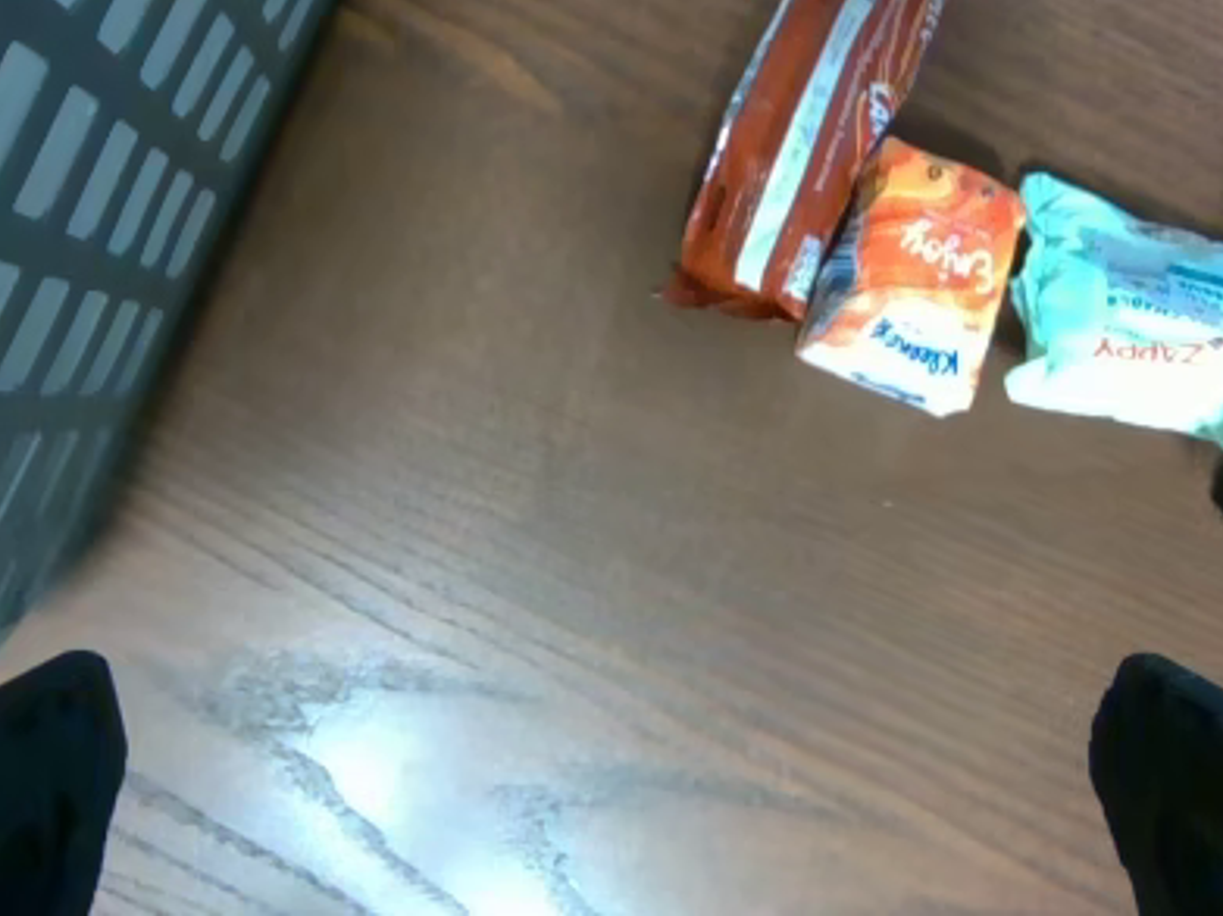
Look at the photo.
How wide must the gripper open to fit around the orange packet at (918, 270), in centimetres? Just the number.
5
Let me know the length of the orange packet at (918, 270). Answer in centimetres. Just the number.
7
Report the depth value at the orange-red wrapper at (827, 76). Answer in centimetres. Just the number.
31
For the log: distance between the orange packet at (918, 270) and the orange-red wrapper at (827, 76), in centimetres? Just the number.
7
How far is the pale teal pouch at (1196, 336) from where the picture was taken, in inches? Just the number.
12
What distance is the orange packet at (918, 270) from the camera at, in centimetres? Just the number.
31
